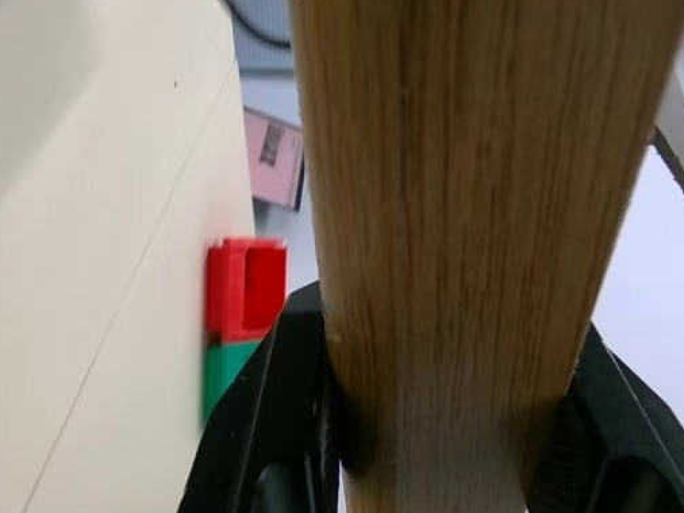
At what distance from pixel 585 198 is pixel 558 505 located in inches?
1.59

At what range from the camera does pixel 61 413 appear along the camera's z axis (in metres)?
0.283

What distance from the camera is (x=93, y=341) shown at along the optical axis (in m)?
0.314

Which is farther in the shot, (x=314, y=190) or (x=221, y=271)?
(x=221, y=271)

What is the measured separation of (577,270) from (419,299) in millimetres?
17

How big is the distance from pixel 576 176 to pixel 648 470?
1.30 inches

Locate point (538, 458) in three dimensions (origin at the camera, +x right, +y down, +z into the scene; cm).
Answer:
(2.6, 2.7, 7.0)

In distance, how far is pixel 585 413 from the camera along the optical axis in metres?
0.062

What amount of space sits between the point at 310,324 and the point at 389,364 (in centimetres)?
1.6

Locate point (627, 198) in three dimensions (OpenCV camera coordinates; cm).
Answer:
(2.9, -0.6, 5.3)

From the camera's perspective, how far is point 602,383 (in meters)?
0.066

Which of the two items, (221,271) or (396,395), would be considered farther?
(221,271)

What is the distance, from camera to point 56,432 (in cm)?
28.0

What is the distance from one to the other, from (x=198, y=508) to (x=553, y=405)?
4.3 centimetres

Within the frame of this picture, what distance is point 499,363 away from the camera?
0.197 feet

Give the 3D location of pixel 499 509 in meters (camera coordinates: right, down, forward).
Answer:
(0.023, 0.037, 0.078)

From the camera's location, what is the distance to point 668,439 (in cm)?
5.9

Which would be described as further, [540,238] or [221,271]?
[221,271]

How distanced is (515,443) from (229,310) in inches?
18.02

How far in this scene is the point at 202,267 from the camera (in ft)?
1.707

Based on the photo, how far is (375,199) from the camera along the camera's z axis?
5.2 cm
